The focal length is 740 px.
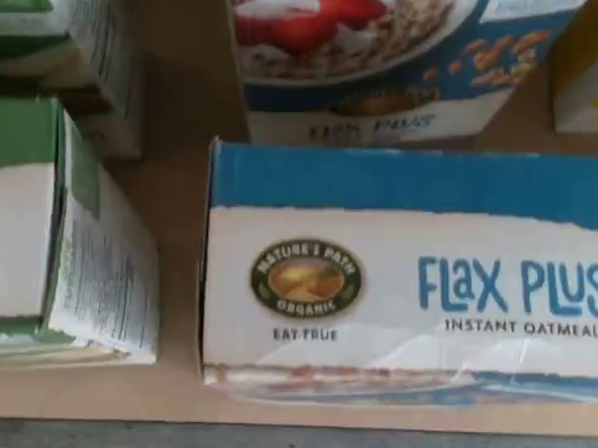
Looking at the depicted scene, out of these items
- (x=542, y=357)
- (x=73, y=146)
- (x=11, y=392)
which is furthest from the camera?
(x=11, y=392)

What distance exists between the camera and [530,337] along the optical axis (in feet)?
0.638

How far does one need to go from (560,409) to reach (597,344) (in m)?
0.219

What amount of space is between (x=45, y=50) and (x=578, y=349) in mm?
210

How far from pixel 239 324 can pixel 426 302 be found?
4.9cm

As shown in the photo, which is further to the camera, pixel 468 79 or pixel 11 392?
pixel 11 392

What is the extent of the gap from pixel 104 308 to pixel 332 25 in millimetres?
128

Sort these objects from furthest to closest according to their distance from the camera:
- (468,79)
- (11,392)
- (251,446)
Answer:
1. (251,446)
2. (11,392)
3. (468,79)

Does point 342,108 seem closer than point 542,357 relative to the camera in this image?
No

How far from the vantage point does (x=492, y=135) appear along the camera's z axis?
0.423 meters

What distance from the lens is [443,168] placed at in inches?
8.13

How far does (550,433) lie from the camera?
0.398 metres

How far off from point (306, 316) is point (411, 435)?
0.982 feet

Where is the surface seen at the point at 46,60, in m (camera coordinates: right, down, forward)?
(-0.097, -0.063, 0.285)

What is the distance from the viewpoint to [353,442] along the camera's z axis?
464 mm

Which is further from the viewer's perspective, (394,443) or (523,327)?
(394,443)

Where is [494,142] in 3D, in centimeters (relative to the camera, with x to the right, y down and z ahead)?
(10.9, -4.5, 42.3)

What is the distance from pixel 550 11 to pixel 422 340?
148 mm

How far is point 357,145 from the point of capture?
39.1cm

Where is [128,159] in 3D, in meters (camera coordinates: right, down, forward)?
(-0.094, -0.036, 0.406)

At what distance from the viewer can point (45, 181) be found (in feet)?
0.661

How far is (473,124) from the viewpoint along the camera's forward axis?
1.275 ft

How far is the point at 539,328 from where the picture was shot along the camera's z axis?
7.68 inches
